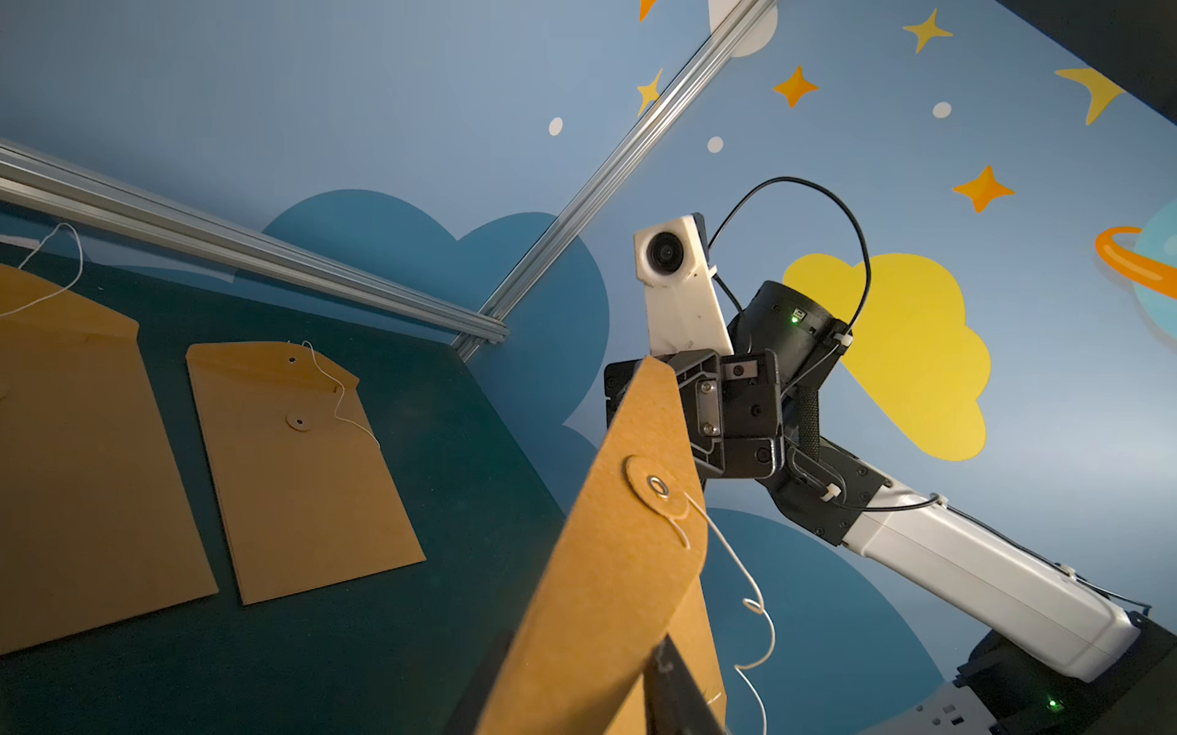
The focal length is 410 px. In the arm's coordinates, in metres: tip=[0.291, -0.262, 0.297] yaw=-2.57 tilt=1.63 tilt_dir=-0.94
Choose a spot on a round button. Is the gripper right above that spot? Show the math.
Round button: at (657, 488)
Going straight down, the gripper lands at: (581, 633)
Gap right in the image ≈ -0.003 m
Gap up in the image ≈ 0.020 m
Image right, in the arm's axes = (cos(yaw), sin(yaw)) = (cos(-2.57), sin(-2.57)) = (-0.841, -0.541)
Image up, in the arm's axes = (-sin(yaw), cos(yaw)) = (0.541, -0.841)
Move = gap right × image right + gap up × image up = -0.003 × (-0.841, -0.541) + 0.020 × (0.541, -0.841) = (0.013, -0.015) m
Target = tip + move = (0.291, -0.262) + (0.013, -0.015) = (0.304, -0.277) m
Distance to move = √(0.013² + (-0.015)²) = 0.01985 m
Lined up (within 0.02 m)? 0.01985 < 0.02, so yes
